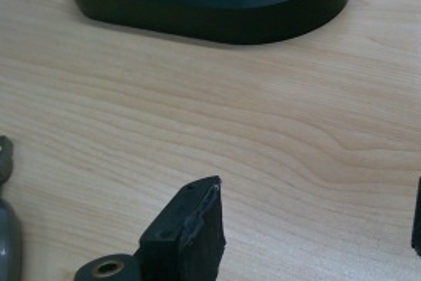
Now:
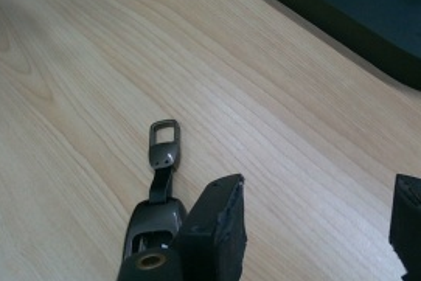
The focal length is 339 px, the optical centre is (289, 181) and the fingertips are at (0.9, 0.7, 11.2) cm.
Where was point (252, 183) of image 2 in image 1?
[94, 164]
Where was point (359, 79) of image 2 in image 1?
[195, 54]
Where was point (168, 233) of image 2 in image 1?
out of view
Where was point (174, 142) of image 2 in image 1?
out of view
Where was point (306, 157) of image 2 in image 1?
[149, 124]
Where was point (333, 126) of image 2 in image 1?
[174, 93]
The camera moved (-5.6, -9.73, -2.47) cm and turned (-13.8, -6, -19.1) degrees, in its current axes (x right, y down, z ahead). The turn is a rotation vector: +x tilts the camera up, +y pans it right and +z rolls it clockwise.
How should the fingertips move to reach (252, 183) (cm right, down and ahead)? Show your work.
In image 1: (94, 164)
Lens distortion: small
Corrected for the turn = (94, 164) rotated by (13.8, 6, 19.1) degrees = (157, 25)
Disparity in y = 25 - 183 = -158 px
Pixels from centre = 25 - 181 = -156 px
Depth = (focal length · move down - pixels from centre · move ahead) / disparity = (339 · (-9.73) - (-156) · (-2.47)) / (-158) = (-3298.47 - 385.32) / (-158) = -3683.79 / (-158) = 23.3 cm
Right of the camera = (x - centre x) · depth / focal length = (252 - 289) · 23.3 / 339 = -2.5 cm
Down from the camera = (y - centre y) · depth / focal length = (183 - 181) · 23.3 / 339 = 0.1 cm
From the fingertips = (right, down, depth) - fingertips = (-2.5, 0.1, 23.3) - (0.9, 0.7, 11.2) = (-3.4, -0.6, 12.1) cm
Is that point where the fingertips would close? no
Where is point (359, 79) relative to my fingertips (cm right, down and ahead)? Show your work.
In image 1: (195, 54)
Lens distortion: small
Corrected for the turn = (195, 54) rotated by (13.8, 6, 19.1) degrees = (288, -68)
Disparity in y = -68 - 79 = -147 px
Pixels from centre = -68 - 181 = -249 px
Depth = (focal length · move down - pixels from centre · move ahead) / disparity = (339 · (-9.73) - (-249) · (-2.47)) / (-147) = (-3298.47 - 615.03) / (-147) = -3913.5 / (-147) = 26.6 cm
Right of the camera = (x - centre x) · depth / focal length = (359 - 289) · 26.6 / 339 = 5.5 cm
Down from the camera = (y - centre y) · depth / focal length = (79 - 181) · 26.6 / 339 = -8.0 cm
From the fingertips = (right, down, depth) - fingertips = (5.5, -8.0, 26.6) - (0.9, 0.7, 11.2) = (4.6, -8.7, 15.4) cm
Is that point where the fingertips would close? no
